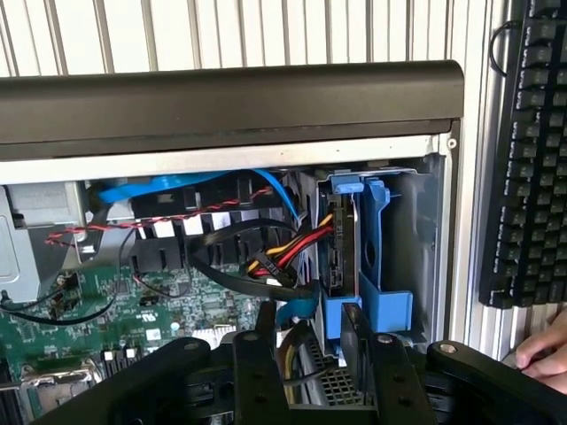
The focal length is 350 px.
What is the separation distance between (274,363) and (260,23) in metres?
0.32

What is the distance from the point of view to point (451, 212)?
19.4 cm

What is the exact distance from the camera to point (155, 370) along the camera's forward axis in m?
0.09

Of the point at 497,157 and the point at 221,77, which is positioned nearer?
the point at 221,77

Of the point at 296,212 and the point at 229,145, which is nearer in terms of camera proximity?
the point at 229,145

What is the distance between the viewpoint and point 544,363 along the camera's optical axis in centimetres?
38.5

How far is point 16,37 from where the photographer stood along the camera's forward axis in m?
0.30

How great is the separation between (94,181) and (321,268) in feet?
0.49

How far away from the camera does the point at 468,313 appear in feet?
1.39

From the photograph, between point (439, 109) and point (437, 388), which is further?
point (439, 109)

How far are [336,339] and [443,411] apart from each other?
12.7 cm

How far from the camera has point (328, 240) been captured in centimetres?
20.9

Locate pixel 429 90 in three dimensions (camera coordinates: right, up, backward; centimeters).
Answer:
(7.4, 6.4, -17.6)

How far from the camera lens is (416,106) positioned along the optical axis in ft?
0.58

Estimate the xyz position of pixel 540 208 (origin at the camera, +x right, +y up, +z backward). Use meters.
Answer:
(0.267, 0.008, -0.357)

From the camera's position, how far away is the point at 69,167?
0.547ft

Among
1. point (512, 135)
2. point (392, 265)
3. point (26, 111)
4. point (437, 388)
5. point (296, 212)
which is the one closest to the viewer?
point (437, 388)

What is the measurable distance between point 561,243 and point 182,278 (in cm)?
40.3

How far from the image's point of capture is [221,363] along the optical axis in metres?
0.10

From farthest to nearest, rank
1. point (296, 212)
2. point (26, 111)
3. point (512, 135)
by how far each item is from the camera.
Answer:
point (512, 135)
point (296, 212)
point (26, 111)

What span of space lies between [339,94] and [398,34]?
22.0 cm

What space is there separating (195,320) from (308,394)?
13.3 centimetres

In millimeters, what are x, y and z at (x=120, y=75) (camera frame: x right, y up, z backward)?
(-78, 68, -166)
